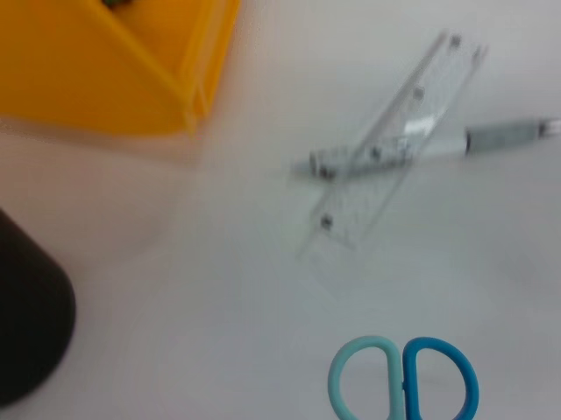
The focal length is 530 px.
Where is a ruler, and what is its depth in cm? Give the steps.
Position in the image: (351, 206)
Edges: (376, 121), (420, 151)
Apparent size = √((420 − 376)² + (151 − 121)²) = 53 px
True size ≈ 3.0 cm
Depth = focal length × true size / apparent size = 530 × 3.0 / 53 = 30.0 cm
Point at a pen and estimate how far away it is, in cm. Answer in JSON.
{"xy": [394, 152], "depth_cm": 29.5}
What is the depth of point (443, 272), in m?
0.266
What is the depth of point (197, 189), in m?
0.288
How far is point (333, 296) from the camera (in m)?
0.262
